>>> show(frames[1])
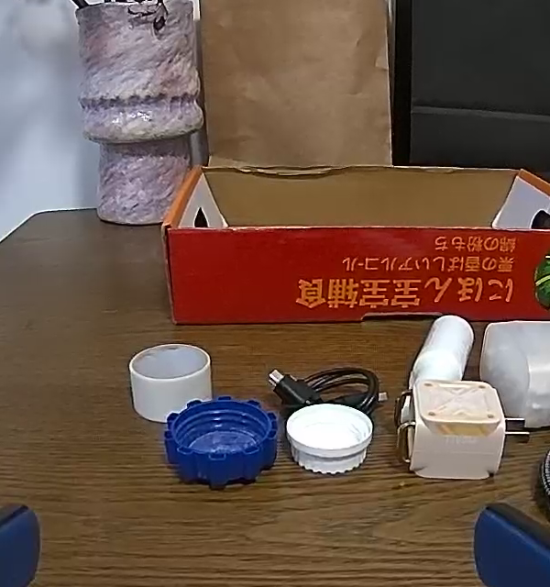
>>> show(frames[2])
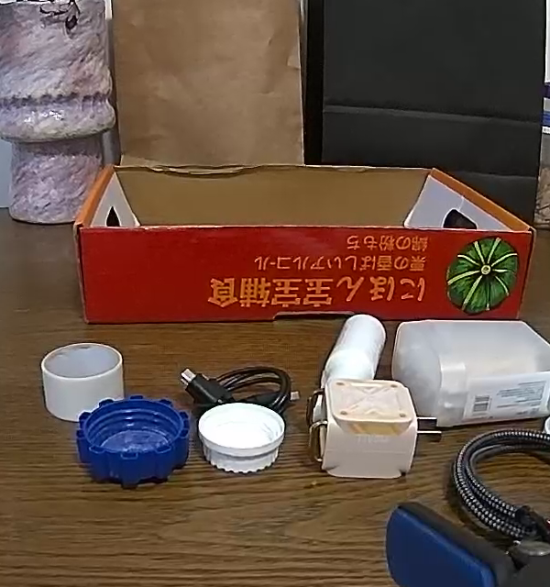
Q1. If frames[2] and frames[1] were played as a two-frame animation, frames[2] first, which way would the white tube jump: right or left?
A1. right

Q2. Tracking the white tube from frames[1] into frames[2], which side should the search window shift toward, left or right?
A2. left

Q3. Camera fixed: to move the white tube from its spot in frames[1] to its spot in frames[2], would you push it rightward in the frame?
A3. no

